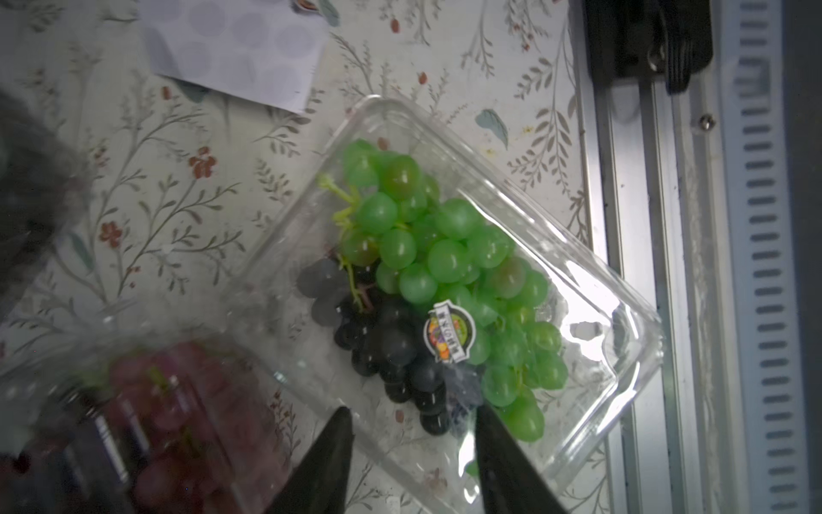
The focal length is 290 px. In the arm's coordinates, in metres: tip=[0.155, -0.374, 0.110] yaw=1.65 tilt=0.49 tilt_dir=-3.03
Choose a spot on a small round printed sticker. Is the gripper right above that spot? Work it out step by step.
Small round printed sticker: pixel (448, 330)
Spot straight below the gripper: (412, 367)
Error right in the image ≈ 0.015 m
Error up in the image ≈ 0.022 m
Image right, in the arm's axes = (cos(yaw), sin(yaw)) = (cos(1.65), sin(1.65)) = (-0.079, 0.997)
Image up, in the arm's axes = (-sin(yaw), cos(yaw)) = (-0.997, -0.079)
Move = error right × image right + error up × image up = 0.015 × (-0.079, 0.997) + 0.022 × (-0.997, -0.079) = (-0.023, 0.013) m
Target = tip + move = (0.155, -0.374) + (-0.023, 0.013) = (0.132, -0.361) m
Length of the move = √((-0.023)² + 0.013²) = 0.026 m
Lined up (within 0.02 m)? 0.026 ≥ 0.02, so no
